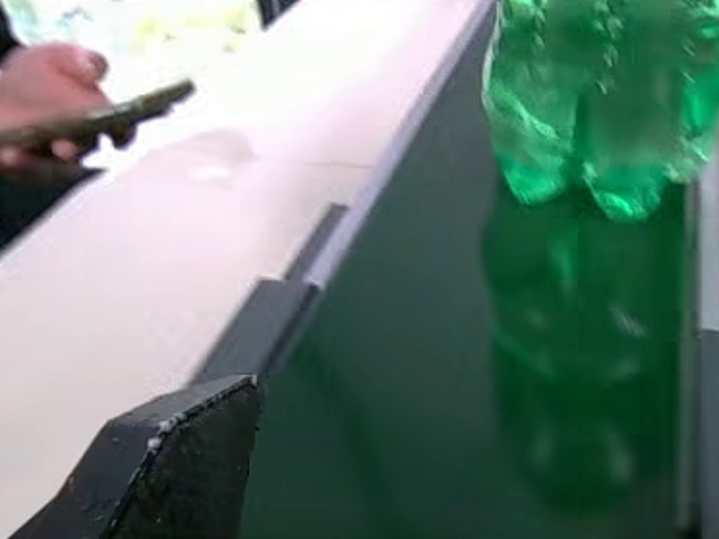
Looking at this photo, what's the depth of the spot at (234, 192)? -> 37.2 centimeters.
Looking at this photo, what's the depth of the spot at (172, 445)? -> 7.5 centimeters.
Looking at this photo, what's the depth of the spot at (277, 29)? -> 56.2 centimeters.
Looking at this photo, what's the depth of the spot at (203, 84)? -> 51.6 centimeters.
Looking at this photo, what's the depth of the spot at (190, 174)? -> 39.7 centimeters.
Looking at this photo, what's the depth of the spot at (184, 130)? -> 45.4 centimeters.
